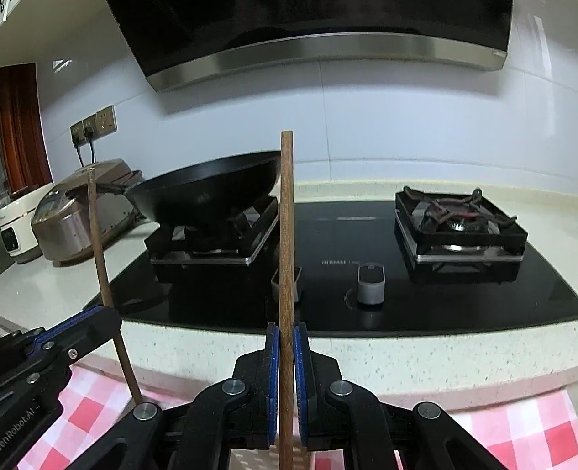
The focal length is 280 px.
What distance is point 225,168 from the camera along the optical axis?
0.613 metres

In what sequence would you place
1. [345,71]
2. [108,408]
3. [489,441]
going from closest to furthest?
1. [489,441]
2. [108,408]
3. [345,71]

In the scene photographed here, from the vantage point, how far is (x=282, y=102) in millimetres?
686

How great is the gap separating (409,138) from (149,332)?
2.346ft

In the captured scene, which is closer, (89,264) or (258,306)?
(258,306)

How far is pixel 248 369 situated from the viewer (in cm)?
8.5

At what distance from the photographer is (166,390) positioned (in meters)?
0.276

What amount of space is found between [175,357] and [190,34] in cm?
65.4

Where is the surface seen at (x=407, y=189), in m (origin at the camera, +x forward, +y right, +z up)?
(0.526, 0.235, 0.094)

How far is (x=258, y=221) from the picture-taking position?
0.490 m

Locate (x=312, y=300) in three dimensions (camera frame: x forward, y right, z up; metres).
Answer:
(0.344, 0.030, -0.081)

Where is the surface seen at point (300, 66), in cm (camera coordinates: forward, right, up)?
(63.5, 3.0, 43.6)

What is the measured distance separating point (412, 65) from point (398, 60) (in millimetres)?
39

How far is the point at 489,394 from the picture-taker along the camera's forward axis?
0.193 meters

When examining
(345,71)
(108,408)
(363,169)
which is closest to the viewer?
(108,408)

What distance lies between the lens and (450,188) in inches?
26.02

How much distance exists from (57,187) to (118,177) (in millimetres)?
184

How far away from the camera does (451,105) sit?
0.598 metres

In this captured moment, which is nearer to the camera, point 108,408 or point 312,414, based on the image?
point 312,414

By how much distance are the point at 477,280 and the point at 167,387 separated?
43.2cm

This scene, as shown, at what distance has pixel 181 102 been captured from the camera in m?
0.719

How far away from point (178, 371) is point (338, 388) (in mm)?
246
